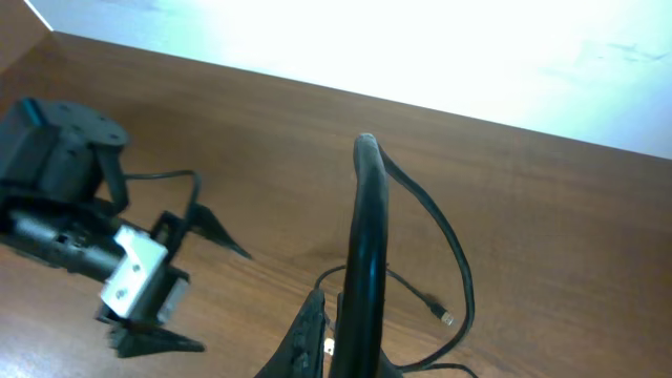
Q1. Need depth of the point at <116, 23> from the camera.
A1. Its depth is about 79.6 centimeters.

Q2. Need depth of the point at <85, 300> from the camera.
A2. Its depth is about 53.0 centimeters.

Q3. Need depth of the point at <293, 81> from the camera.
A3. Its depth is about 74.5 centimeters.

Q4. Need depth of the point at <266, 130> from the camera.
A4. Its depth is about 68.0 centimeters.

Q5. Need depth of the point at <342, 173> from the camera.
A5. Its depth is about 61.7 centimeters.

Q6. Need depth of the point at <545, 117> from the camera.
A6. Its depth is about 59.8 centimeters.

